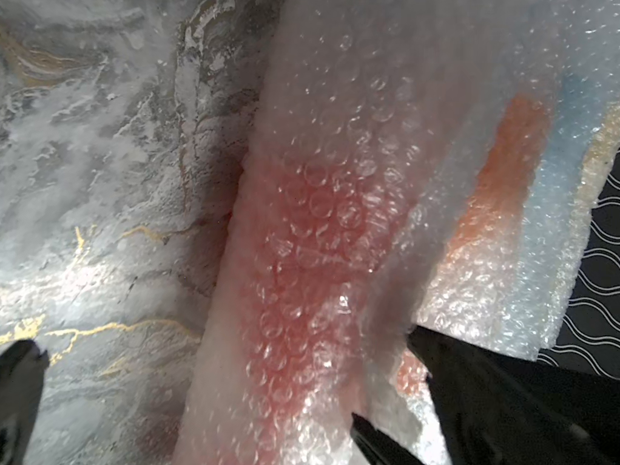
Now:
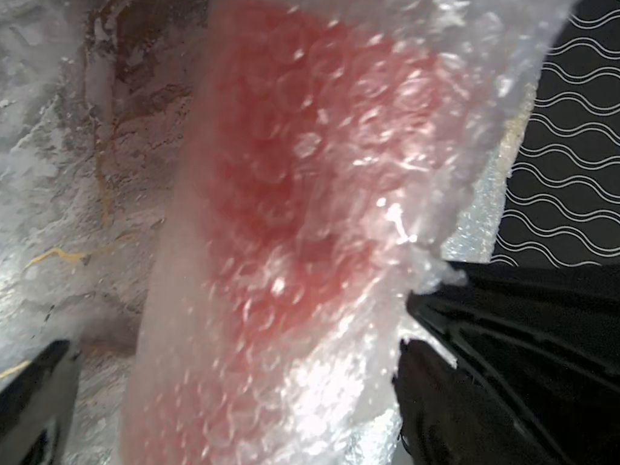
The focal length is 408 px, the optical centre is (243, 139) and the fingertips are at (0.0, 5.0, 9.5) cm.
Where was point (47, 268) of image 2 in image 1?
[134, 242]
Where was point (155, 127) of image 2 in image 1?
[230, 126]
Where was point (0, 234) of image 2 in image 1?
[101, 207]
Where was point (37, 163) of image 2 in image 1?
[132, 149]
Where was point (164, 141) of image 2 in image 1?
[237, 139]
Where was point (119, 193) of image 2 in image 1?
[197, 184]
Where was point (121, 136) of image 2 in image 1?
[201, 132]
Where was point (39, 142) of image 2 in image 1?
[135, 131]
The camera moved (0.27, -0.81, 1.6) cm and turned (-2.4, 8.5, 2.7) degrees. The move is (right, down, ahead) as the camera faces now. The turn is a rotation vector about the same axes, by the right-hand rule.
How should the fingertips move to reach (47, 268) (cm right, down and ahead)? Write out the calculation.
Same point in image 1: (134, 242)
Lens distortion: small
With the camera's turn undone = (134, 242) rotated by (2.4, -8.5, -2.7) degrees = (72, 235)
Shift in y = 235 − 268 = -33 px
Pixels from centre = 235 − 139 = 96 px
Depth = (focal length × move down − pixels from centre × move ahead) ÷ shift = (408 × (-0.81) − 96 × 1.6) ÷ (-33) = (-330.48 − 153.6) ÷ (-33) = -484.08 ÷ (-33) = 14.7 cm
Right of the camera ≈ -7.1 cm
Down from the camera ≈ 4.4 cm
From the fingertips = (right, down, depth) − fingertips = (-7.1, 4.4, 14.7) − (0.0, 5.0, 9.5) = (-7.1, -0.6, 5.2) cm
Between the fingers? no
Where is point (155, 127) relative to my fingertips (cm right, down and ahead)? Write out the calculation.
Same point in image 1: (230, 126)
Lens distortion: small
With the camera's turn undone = (230, 126) rotated by (2.4, -8.5, -2.7) degrees = (168, 111)
Shift in y = 111 − 127 = -16 px
Pixels from centre = 111 − 139 = -28 px
Depth = (focal length × move down − pixels from centre × move ahead) ÷ shift = (408 × (-0.81) − (-28) × 1.6) ÷ (-16) = (-330.48 − (-44.8)) ÷ (-16) = -285.68 ÷ (-16) = 17.9 cm
Right of the camera = (x − centre x) × depth ÷ focal length = (155 − 243) × 17.9 ÷ 408 = -3.9 cm
Down from the camera = (y − centre y) × depth ÷ focal length = (127 − 139) × 17.9 ÷ 408 = -0.5 cm
From the fingertips = (right, down, depth) − fingertips = (-3.9, -0.5, 17.9) − (0.0, 5.0, 9.5) = (-3.9, -5.5, 8.4) cm
Between the fingers? no
